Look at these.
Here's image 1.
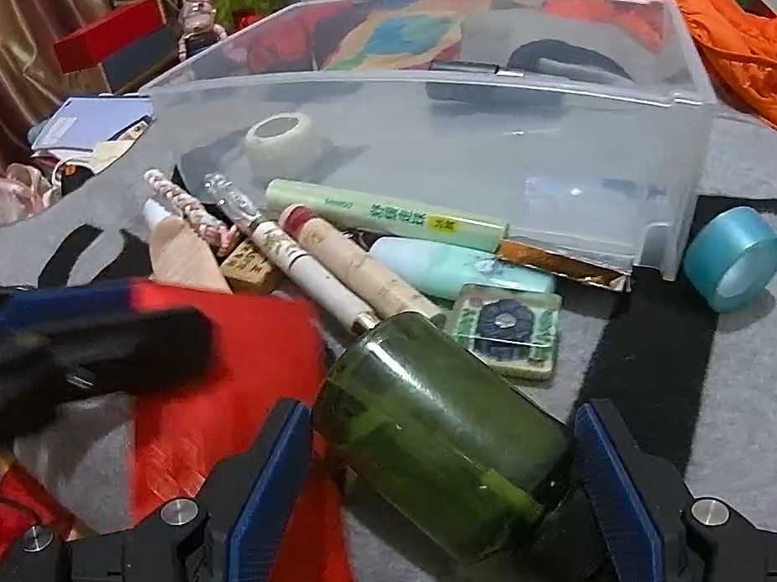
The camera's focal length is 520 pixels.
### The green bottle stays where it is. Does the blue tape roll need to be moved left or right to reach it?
left

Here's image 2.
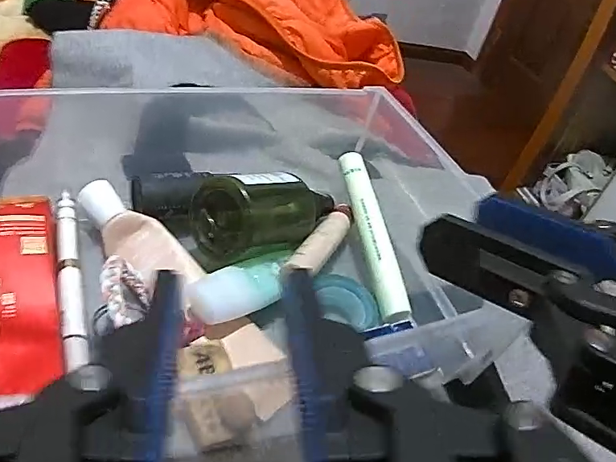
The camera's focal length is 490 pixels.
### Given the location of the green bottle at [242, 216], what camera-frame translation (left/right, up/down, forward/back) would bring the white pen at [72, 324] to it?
7.2 cm right, 4.4 cm up and 3.6 cm forward

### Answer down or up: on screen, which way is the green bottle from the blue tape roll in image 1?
down

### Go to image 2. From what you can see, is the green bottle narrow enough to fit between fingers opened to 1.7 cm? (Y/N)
N

